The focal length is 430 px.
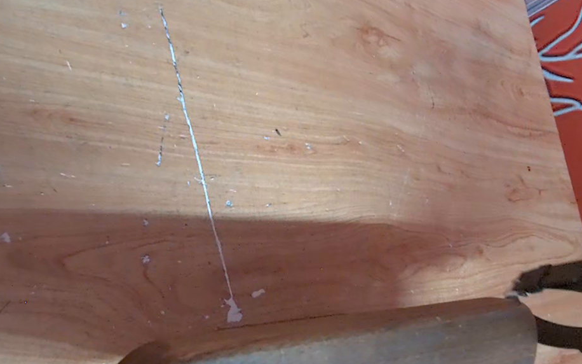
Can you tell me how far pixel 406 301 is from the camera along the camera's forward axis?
1.093 feet

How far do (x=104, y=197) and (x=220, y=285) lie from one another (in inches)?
3.02

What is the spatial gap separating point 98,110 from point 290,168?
0.129 m

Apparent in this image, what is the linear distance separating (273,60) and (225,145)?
0.273 ft

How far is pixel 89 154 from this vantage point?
20.8 cm

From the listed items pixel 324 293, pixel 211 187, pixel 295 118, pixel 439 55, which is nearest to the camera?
pixel 211 187

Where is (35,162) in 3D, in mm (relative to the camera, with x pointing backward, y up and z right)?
(-190, 9, -121)

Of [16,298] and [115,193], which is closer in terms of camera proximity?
[16,298]

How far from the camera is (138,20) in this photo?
0.835 ft

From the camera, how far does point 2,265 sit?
0.546 feet

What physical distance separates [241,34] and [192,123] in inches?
3.25

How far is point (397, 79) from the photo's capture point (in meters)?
0.419

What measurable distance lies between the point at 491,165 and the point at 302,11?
26.4cm

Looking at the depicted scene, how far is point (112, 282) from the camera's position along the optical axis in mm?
194

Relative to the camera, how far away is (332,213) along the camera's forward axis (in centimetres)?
31.0

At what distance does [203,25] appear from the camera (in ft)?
0.937

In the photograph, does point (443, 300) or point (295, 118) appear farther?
point (443, 300)

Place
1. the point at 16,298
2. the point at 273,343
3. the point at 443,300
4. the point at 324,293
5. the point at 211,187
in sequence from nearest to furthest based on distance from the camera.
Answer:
the point at 273,343
the point at 16,298
the point at 211,187
the point at 324,293
the point at 443,300

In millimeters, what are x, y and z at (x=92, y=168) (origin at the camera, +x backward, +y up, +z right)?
(-207, 6, -101)

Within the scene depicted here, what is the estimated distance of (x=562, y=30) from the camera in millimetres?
736

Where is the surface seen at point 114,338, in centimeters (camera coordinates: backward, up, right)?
(-18.6, -6.9, -8.4)

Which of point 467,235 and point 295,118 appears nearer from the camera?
point 295,118

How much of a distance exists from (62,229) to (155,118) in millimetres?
81
